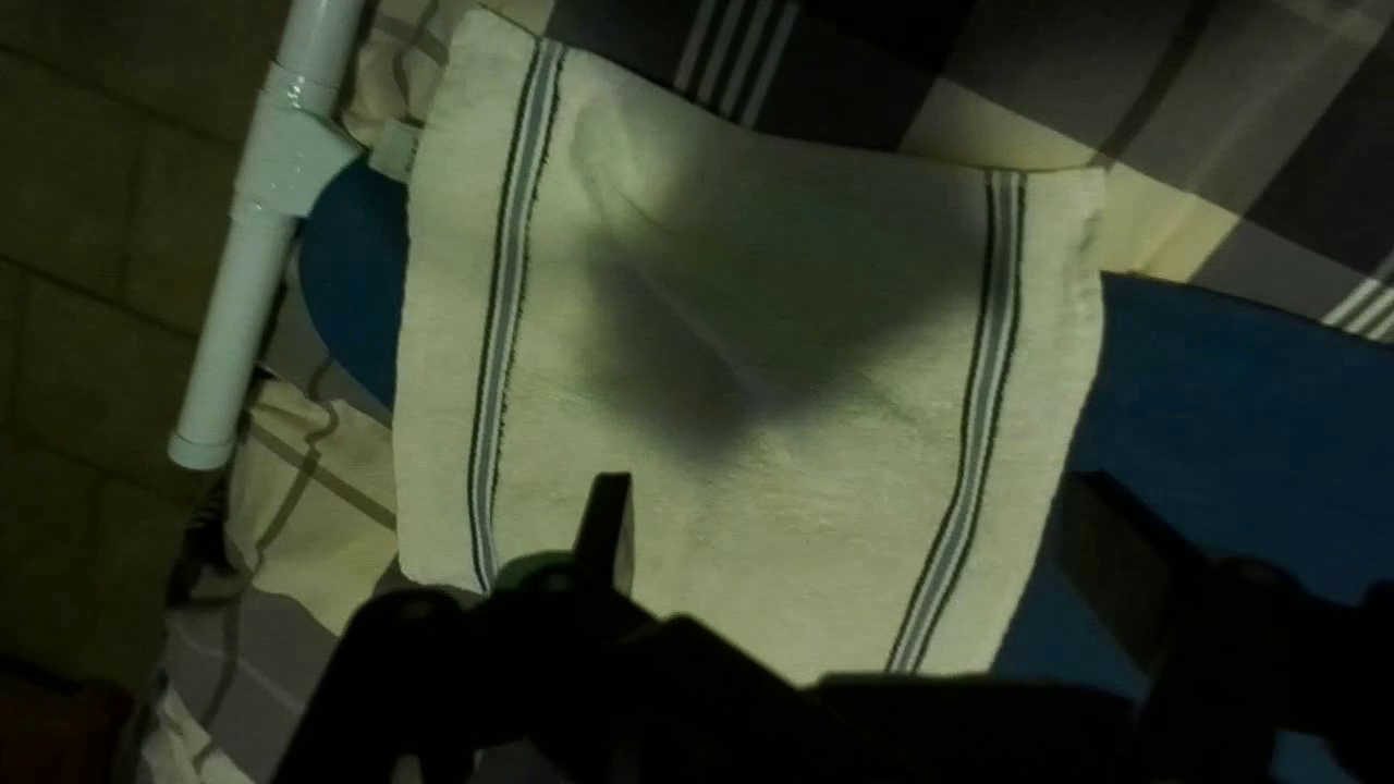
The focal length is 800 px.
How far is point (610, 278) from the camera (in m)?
0.35
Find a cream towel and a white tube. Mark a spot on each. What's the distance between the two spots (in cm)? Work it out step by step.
Cream towel: at (751, 512), depth ≈ 36.7 cm
White tube: at (252, 261), depth ≈ 41.8 cm
Difference across the image ≈ 28.6 cm
Depth difference = 41.8 − 36.7 = 5.1 cm
Straight-line distance = √(difference across the image² + depth difference²) = √(28.6² + 5.1²) = 29.1 cm
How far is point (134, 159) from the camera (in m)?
1.10
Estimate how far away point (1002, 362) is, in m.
0.33
